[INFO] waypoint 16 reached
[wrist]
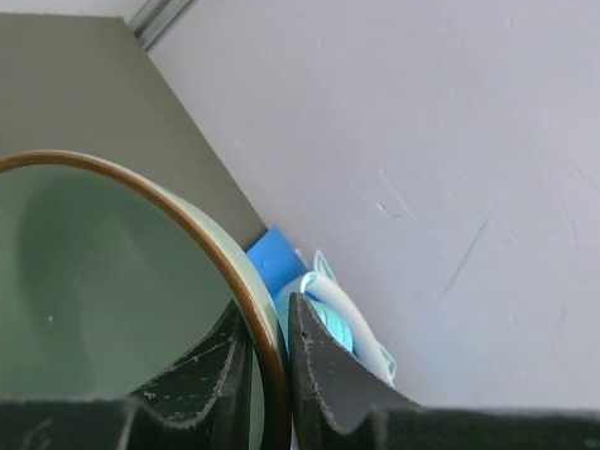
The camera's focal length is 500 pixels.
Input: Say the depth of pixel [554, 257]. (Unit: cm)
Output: 51.0cm.
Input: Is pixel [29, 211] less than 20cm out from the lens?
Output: Yep.
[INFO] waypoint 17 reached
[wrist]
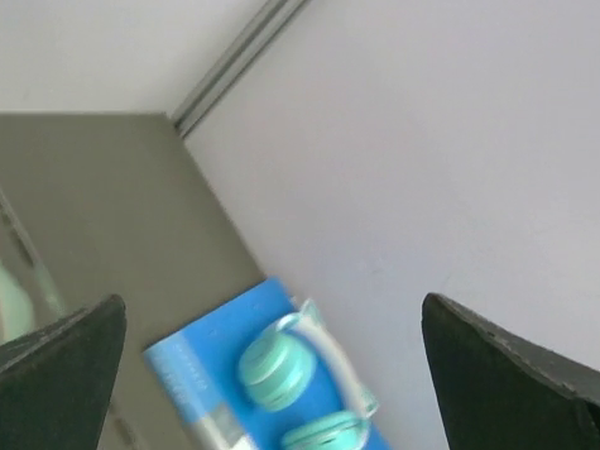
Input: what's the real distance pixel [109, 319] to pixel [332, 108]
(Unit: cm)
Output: 54.8cm.
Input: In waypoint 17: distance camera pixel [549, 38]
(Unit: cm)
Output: 51.0cm.
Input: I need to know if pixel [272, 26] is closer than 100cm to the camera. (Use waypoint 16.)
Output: Yep.
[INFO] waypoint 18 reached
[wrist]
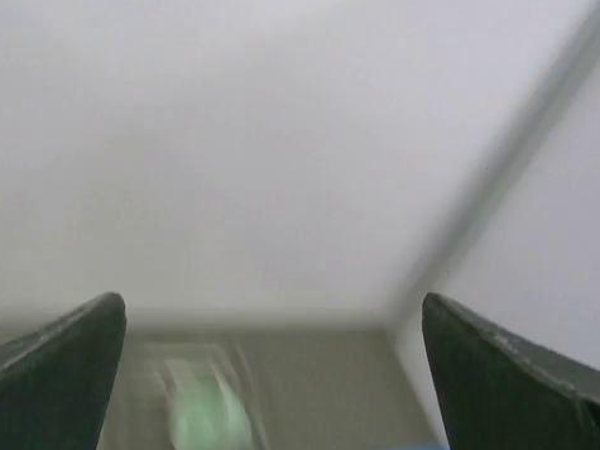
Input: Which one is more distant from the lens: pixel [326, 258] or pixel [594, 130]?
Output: Pixel [326, 258].
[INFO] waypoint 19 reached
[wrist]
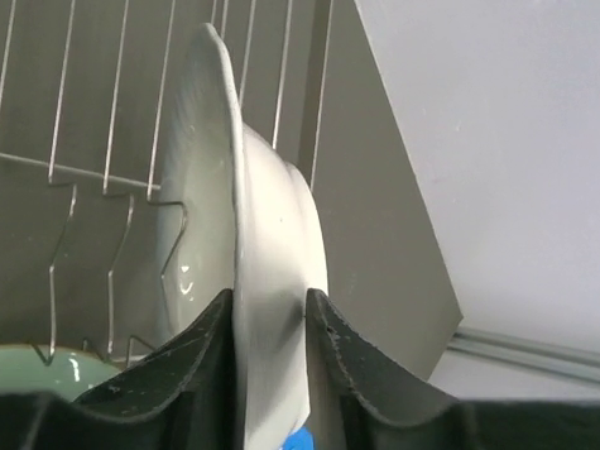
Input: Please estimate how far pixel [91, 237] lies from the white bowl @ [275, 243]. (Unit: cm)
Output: 20.7cm.
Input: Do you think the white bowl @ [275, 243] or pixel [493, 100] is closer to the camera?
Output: The white bowl @ [275, 243].
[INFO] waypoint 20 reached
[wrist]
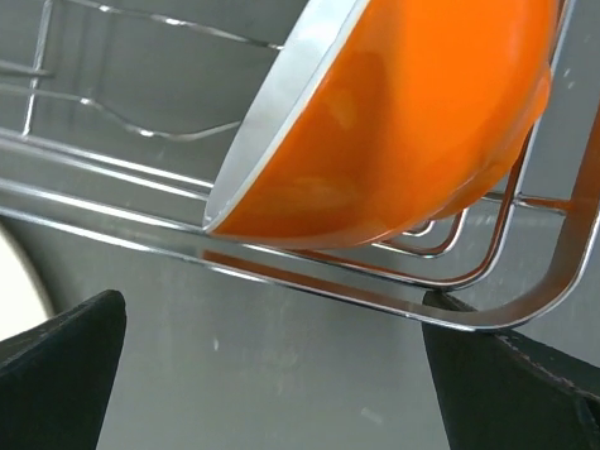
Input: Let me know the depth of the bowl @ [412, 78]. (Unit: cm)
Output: 9.2cm.
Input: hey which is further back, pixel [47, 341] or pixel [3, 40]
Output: Pixel [3, 40].
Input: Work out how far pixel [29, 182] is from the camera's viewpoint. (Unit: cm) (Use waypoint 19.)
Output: 27.8cm.
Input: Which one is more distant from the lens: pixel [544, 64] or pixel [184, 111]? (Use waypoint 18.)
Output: Pixel [544, 64].
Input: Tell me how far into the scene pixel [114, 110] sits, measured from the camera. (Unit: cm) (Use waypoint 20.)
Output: 22.7cm.
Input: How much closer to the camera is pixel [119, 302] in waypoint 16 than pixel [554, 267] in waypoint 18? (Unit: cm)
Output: 57.7cm.
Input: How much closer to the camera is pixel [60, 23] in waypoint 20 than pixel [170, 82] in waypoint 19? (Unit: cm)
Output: 11.4cm.
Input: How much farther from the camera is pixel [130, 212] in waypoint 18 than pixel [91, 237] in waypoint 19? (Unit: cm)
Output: 38.2cm.
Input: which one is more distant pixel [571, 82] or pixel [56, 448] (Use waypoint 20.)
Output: Pixel [571, 82].
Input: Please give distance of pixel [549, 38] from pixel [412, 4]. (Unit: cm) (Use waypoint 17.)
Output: 15.3cm.
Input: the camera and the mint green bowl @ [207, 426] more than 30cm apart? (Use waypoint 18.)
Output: Yep.
